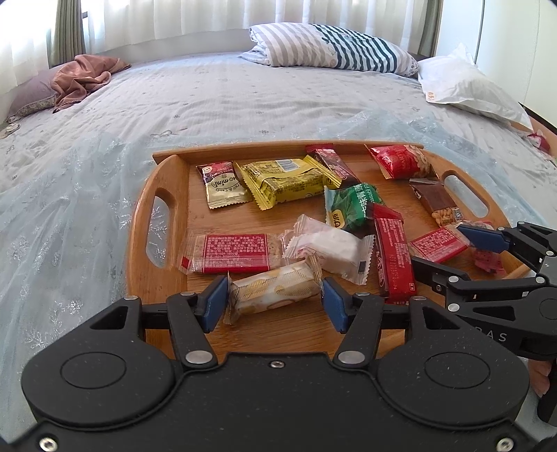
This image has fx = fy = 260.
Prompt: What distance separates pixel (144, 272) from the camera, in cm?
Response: About 14.3 cm.

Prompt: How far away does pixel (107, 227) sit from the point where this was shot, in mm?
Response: About 186 mm.

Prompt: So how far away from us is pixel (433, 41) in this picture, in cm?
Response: About 124.3 cm.

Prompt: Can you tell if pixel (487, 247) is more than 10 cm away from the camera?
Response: Yes.

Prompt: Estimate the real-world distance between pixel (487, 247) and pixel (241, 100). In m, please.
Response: About 0.494 m.

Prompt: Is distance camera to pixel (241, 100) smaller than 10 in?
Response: No.

